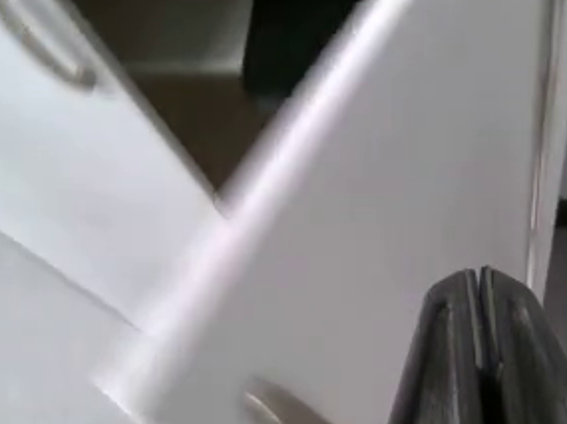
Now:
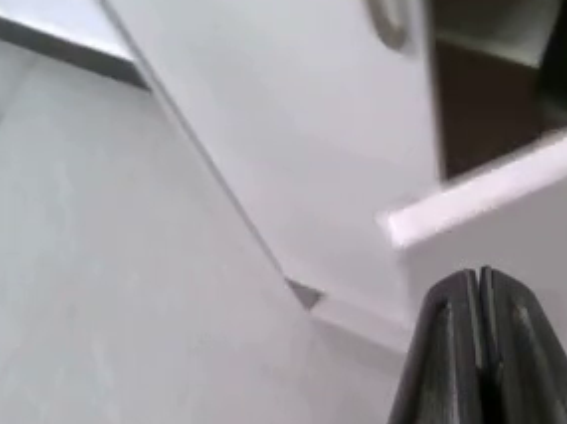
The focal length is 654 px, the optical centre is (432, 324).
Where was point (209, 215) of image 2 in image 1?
[69, 300]
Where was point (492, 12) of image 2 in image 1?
[196, 33]
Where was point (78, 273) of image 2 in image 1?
out of view
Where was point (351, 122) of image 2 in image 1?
[101, 169]
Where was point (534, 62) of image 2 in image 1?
[239, 68]
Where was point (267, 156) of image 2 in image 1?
[55, 224]
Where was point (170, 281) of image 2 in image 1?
[47, 375]
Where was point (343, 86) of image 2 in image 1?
[72, 138]
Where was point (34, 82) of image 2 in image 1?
out of view
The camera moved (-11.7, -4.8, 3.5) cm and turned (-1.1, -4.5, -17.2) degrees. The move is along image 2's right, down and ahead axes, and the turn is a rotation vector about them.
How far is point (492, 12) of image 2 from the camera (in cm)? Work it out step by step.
Same point in image 1: (196, 33)
Lens distortion: small
Without the rotation = (196, 33) rotated by (1.1, 4.5, 17.2) degrees = (346, -25)
Parallax in x = 346 - 492 = -146 px
Pixels from centre = 346 - 432 = -86 px
Depth = (focal length · move right - pixels from centre · move ahead) / parallax = (654 · (-11.7) - (-86) · 3.5) / (-146) = (-7651.8 - (-301)) / (-146) = -7350.8 / (-146) = 50.3 cm
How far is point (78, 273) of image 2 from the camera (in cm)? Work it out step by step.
Same point in image 1: out of view, so can't triangulate
Estimated depth ≈ 120.8 cm
